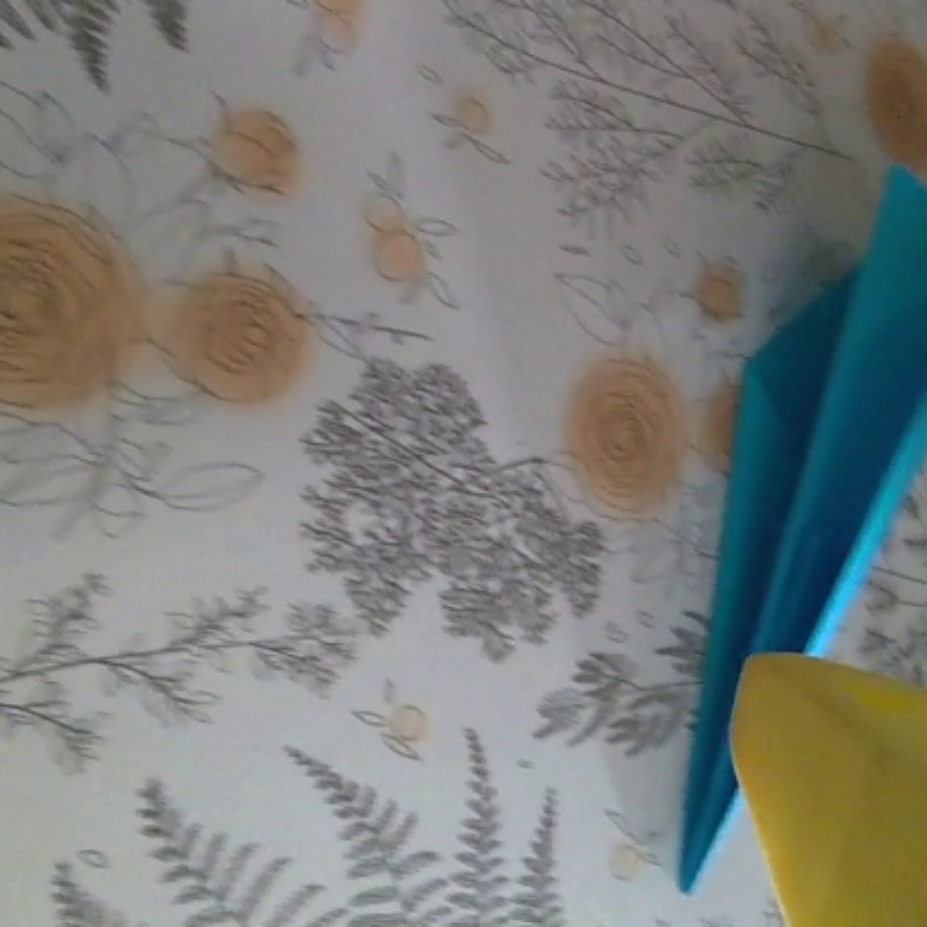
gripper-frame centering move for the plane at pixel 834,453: 127 millimeters to the right; 46 millimeters down
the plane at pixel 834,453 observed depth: 231 millimeters
